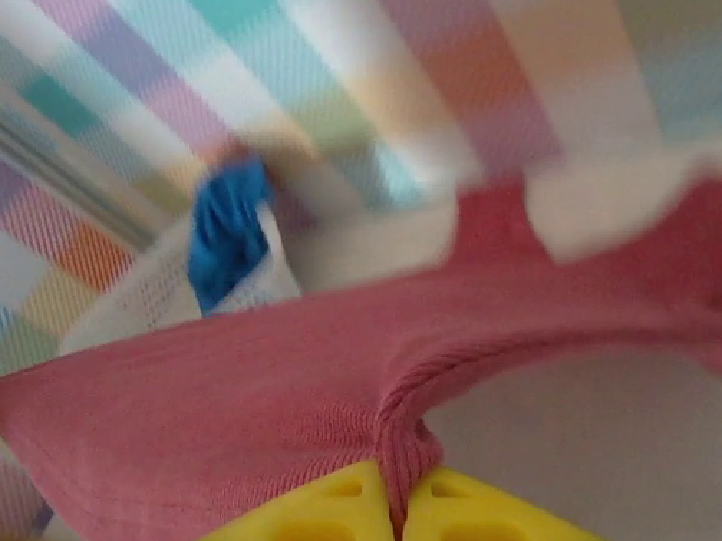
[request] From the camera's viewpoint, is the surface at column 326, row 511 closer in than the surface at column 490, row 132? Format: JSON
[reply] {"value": true}
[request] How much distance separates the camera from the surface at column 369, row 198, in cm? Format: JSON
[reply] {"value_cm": 71.1}
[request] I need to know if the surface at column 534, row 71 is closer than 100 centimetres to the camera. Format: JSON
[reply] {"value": true}
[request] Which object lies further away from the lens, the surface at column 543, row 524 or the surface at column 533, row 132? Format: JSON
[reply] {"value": "surface at column 533, row 132"}
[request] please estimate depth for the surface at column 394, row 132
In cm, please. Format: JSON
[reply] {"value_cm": 61.1}
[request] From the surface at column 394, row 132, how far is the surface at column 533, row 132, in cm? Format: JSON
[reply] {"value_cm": 14.8}
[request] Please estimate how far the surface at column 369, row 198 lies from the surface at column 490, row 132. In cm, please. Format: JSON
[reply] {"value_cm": 19.4}
